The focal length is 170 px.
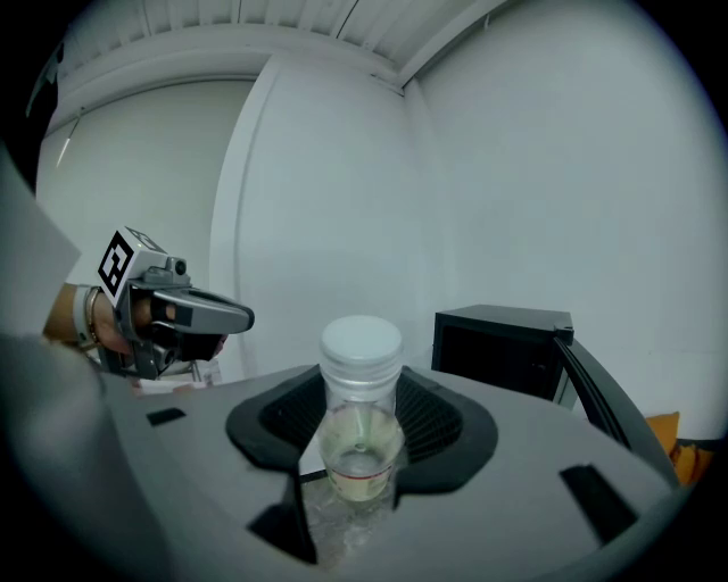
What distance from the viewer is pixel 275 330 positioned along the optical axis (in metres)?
0.61

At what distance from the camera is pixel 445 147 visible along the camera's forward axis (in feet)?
2.58

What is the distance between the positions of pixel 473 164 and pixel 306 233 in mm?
884

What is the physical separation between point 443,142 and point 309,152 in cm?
77.3

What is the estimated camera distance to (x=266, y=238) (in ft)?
1.96

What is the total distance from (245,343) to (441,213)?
111.9 cm

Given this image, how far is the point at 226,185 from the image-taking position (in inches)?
19.68

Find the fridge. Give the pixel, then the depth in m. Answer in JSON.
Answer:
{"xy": [502, 351], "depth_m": 0.385}

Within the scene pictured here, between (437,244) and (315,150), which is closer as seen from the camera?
(315,150)

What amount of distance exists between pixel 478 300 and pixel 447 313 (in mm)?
321

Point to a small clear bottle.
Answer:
[361,426]

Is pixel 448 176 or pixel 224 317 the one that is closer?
pixel 224 317

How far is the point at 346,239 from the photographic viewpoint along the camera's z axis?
2.430 feet

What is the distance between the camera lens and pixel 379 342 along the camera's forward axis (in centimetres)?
8.3

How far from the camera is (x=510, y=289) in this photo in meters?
0.59

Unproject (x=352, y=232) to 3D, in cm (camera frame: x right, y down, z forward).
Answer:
(-5.9, -25.1, 75.2)

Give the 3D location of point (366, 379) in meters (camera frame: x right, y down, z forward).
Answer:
(0.001, 0.044, 0.077)

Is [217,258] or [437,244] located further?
[437,244]

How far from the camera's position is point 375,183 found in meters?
0.81
